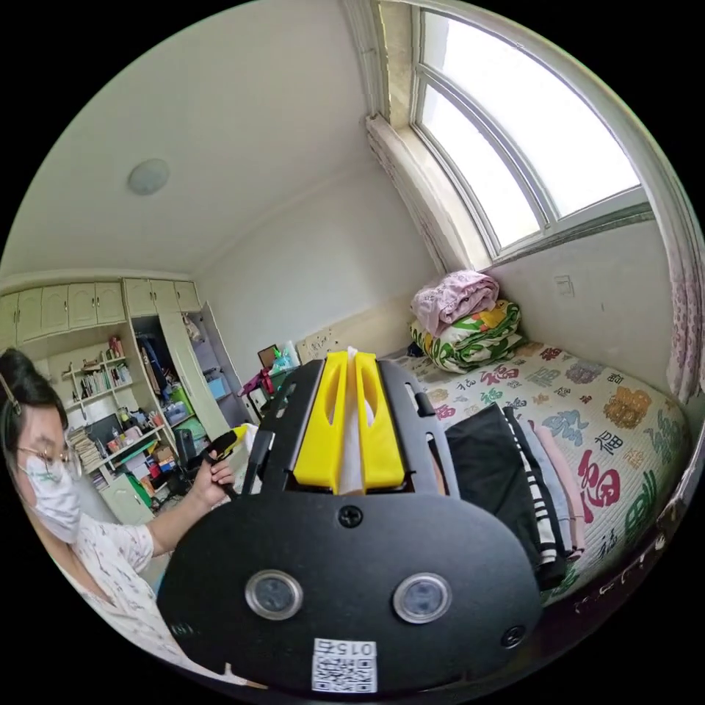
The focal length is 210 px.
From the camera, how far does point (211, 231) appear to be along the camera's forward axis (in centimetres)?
287.6

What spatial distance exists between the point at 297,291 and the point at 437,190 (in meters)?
2.671

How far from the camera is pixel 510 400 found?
99.3 centimetres

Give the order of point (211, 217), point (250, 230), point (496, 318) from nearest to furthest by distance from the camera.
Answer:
point (496, 318), point (211, 217), point (250, 230)

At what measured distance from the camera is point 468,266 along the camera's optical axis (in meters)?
1.949

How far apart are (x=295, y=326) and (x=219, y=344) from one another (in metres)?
1.900

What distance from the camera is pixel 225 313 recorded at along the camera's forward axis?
387.9cm

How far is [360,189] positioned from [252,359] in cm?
376.7

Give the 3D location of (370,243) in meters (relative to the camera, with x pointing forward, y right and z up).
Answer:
(3.076, 0.319, 1.884)

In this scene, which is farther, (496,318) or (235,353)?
(235,353)

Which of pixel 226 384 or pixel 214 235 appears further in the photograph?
pixel 226 384

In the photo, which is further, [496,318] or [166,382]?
[166,382]

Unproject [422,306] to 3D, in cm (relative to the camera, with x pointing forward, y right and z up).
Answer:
(204.3, 74.2, 55.0)

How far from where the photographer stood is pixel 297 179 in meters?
2.612

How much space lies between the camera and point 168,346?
2.998 metres

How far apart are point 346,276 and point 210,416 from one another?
3.640m

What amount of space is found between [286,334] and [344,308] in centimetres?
118.4

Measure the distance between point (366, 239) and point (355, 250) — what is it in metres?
0.267

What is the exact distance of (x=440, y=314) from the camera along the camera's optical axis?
1.732 metres

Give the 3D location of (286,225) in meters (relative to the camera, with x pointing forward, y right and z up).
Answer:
(3.284, -1.180, 2.464)

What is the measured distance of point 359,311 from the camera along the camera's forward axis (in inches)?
132.87

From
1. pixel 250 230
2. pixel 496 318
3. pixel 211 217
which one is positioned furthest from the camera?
pixel 250 230

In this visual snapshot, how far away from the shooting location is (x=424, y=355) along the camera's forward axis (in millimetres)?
2662
